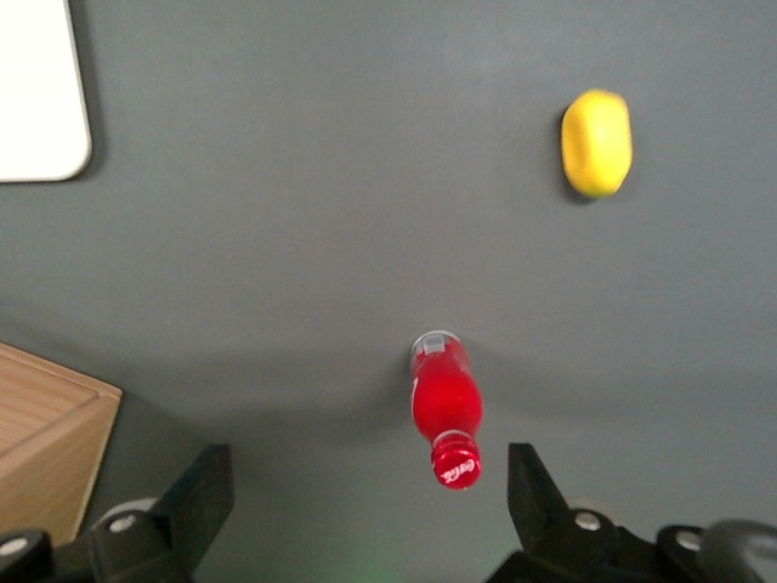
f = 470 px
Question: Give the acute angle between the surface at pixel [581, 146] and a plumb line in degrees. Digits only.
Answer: 23

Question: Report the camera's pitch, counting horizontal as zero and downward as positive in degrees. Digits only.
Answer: 78

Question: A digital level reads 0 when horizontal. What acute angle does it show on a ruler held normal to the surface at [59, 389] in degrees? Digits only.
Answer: 3

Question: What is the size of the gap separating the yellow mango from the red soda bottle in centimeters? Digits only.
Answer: 15.7

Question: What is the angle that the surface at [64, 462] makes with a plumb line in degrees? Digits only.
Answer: 1

